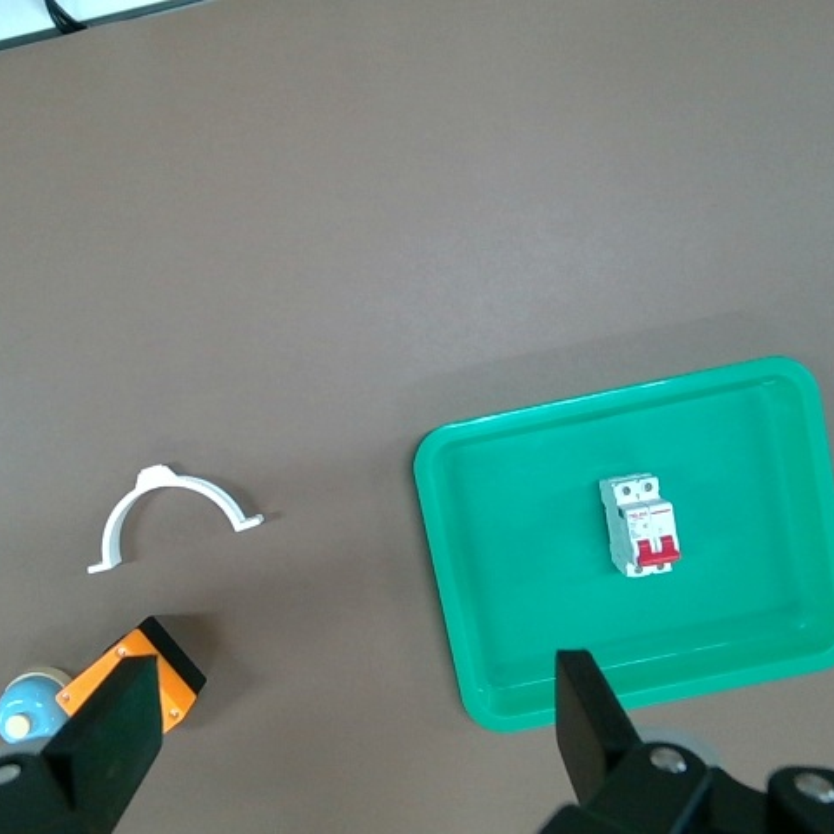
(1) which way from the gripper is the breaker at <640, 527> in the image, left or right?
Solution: right
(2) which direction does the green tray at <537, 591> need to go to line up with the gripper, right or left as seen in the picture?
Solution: left
